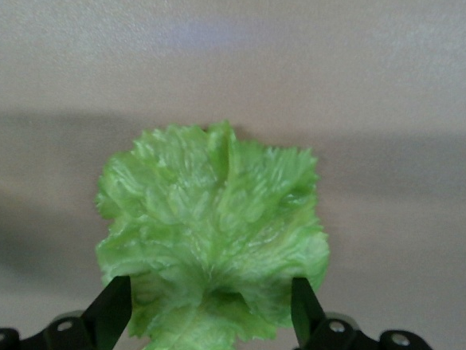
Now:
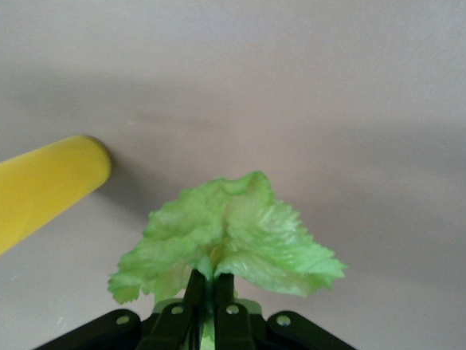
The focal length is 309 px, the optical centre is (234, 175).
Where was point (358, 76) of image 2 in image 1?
[310, 14]
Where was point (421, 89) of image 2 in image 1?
[409, 26]
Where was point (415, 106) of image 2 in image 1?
[402, 54]
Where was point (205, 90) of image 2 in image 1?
[77, 61]
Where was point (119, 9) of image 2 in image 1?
out of view
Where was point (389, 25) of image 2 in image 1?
out of view
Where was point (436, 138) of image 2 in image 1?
[439, 102]
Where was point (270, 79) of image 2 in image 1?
[174, 32]
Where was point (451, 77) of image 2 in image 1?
[452, 1]
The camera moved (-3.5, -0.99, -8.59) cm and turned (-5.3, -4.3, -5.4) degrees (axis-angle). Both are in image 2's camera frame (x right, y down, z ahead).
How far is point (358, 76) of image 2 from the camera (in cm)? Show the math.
In image 1: (310, 14)
Lens distortion: small
Without the rotation = (310, 14) rotated by (5.3, 4.3, 5.4) degrees = (358, -19)
Parallax in y = -19 - 76 = -95 px
Pixels from centre = -19 - 175 = -194 px
Depth = (focal length · move down - pixels from centre · move ahead) / parallax = (309 · (-0.99) - (-194) · (-8.59)) / (-95) = (-305.91 - 1666.46) / (-95) = -1972.37 / (-95) = 20.8 cm
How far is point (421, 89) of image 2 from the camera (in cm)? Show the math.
In image 1: (409, 26)
Lens distortion: small
Without the rotation = (409, 26) rotated by (5.3, 4.3, 5.4) degrees = (467, 1)
Parallax in y = 1 - 89 = -88 px
Pixels from centre = 1 - 175 = -174 px
Depth = (focal length · move down - pixels from centre · move ahead) / parallax = (309 · (-0.99) - (-174) · (-8.59)) / (-88) = (-305.91 - 1494.66) / (-88) = -1800.57 / (-88) = 20.5 cm
